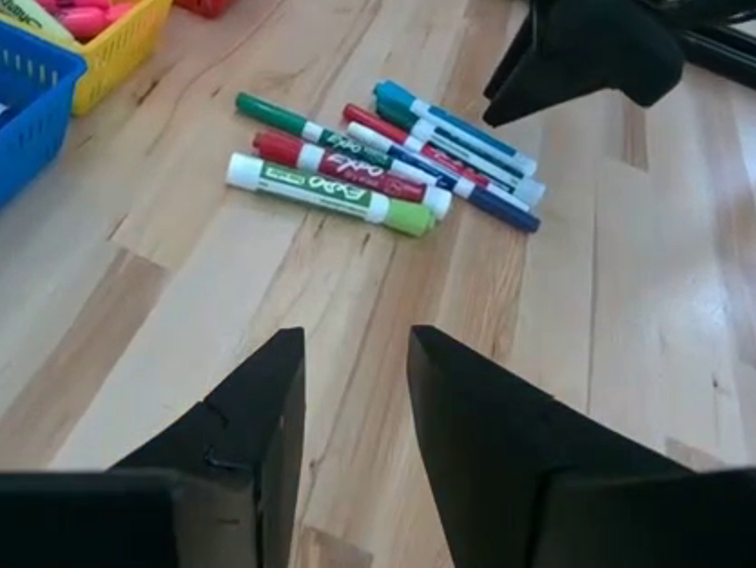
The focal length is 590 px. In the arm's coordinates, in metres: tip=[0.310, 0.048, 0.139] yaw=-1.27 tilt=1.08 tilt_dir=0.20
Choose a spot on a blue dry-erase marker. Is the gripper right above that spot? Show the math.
Blue dry-erase marker: at (390, 95)
Going straight down, the gripper lands at: (261, 564)
Error right in the image ≈ 0.068 m
Error up in the image ≈ 0.284 m
Image right, in the arm's axes = (cos(yaw), sin(yaw)) = (cos(-1.27), sin(-1.27)) = (0.296, -0.955)
Image up, in the arm's axes = (-sin(yaw), cos(yaw)) = (0.955, 0.296)
Move = error right * image right + error up * image up = 0.068 * (0.296, -0.955) + 0.284 * (0.955, 0.296) = (0.291, 0.019) m
Target = tip + move = (0.310, 0.048) + (0.291, 0.019) = (0.601, 0.067) m
Length of the move = sqrt(0.291^2 + 0.019^2) = 0.292 m
Lined up (within 0.02 m)? 0.292 >= 0.02, so no
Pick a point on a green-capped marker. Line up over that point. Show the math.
Green-capped marker: at (254, 175)
Going straight down, the gripper lands at: (261, 564)
Error right in the image ≈ -0.017 m
Error up in the image ≈ 0.191 m
Image right, in the arm's axes = (cos(yaw), sin(yaw)) = (cos(-1.27), sin(-1.27)) = (0.296, -0.955)
Image up, in the arm's axes = (-sin(yaw), cos(yaw)) = (0.955, 0.296)
Move = error right * image right + error up * image up = -0.017 * (0.296, -0.955) + 0.191 * (0.955, 0.296) = (0.177, 0.073) m
Target = tip + move = (0.310, 0.048) + (0.177, 0.073) = (0.487, 0.121) m
Length of the move = sqrt(0.177^2 + 0.073^2) = 0.191 m
Already lined up (within 0.02 m)? 0.191 >= 0.02, so no
